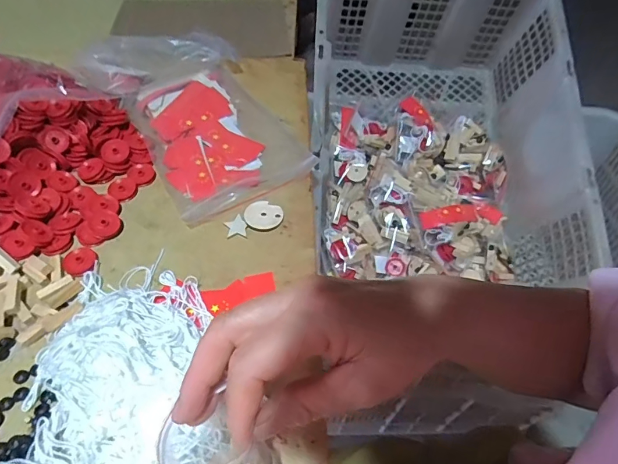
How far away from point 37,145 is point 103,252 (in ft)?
0.51

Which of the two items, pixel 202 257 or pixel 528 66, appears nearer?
pixel 202 257

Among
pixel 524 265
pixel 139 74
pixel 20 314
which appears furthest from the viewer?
pixel 524 265

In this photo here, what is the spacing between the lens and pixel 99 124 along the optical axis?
0.48 meters

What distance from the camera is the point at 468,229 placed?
0.62m

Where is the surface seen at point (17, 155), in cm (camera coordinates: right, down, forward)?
(-29.4, -7.7, 42.1)

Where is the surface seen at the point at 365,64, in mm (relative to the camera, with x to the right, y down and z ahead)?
(98, -293, 740)

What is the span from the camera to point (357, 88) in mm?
730

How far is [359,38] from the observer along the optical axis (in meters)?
0.70

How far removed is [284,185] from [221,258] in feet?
0.35

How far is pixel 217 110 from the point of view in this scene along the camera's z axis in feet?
1.70

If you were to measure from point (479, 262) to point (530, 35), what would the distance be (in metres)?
0.34

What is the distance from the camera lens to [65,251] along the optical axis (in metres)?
0.40

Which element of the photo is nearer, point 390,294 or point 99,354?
point 390,294

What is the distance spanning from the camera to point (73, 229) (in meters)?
0.41

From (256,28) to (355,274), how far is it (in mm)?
450

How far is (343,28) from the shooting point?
68.0 centimetres

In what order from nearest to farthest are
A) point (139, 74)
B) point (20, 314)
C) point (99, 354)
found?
1. point (99, 354)
2. point (20, 314)
3. point (139, 74)

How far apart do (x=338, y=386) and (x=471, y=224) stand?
47.5cm

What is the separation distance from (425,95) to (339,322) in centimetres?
63.5

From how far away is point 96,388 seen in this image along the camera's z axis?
286 millimetres

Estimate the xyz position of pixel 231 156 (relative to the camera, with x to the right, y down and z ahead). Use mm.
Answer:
(-88, -86, 480)

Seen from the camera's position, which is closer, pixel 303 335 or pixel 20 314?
pixel 303 335
